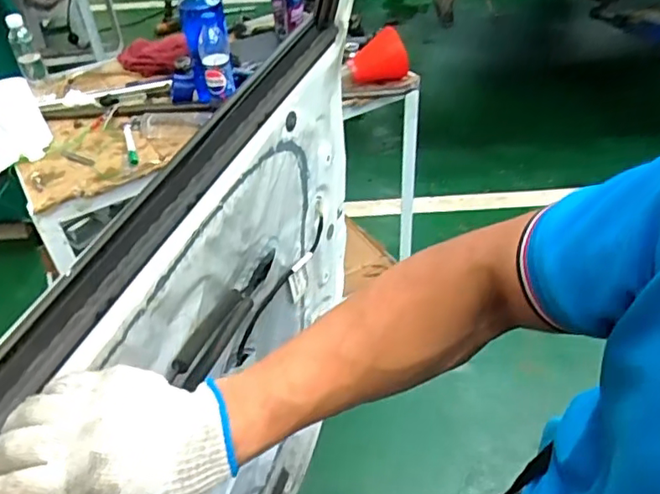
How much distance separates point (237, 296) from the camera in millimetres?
667

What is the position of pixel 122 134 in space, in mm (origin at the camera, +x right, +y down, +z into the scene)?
(-459, -249, 1303)

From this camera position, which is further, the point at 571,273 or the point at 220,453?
the point at 220,453

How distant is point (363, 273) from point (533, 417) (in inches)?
26.35

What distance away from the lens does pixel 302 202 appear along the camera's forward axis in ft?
2.441

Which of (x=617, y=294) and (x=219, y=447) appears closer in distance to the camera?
(x=617, y=294)

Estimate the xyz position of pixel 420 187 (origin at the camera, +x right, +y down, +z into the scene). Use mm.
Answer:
(364, -239, 2374)

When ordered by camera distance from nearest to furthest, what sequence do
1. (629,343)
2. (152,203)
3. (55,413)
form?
1. (629,343)
2. (55,413)
3. (152,203)

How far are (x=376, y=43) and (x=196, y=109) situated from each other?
445mm

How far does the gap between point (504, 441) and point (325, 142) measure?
108.5cm

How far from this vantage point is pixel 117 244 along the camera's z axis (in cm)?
48.2

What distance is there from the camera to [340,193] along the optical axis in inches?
33.55

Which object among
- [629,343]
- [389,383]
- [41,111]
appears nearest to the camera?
[629,343]

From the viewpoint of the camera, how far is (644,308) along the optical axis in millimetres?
300

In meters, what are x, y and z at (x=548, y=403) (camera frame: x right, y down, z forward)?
(0.555, 0.399, 1.506)

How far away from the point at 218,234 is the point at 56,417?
0.781 feet

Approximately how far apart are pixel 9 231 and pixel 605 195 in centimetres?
239.7

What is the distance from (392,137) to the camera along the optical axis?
283.2 cm

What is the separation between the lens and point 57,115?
52.19 inches

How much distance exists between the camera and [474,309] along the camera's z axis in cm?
40.6

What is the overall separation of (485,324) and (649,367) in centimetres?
13.7

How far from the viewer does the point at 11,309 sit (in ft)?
6.799

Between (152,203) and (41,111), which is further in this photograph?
(41,111)
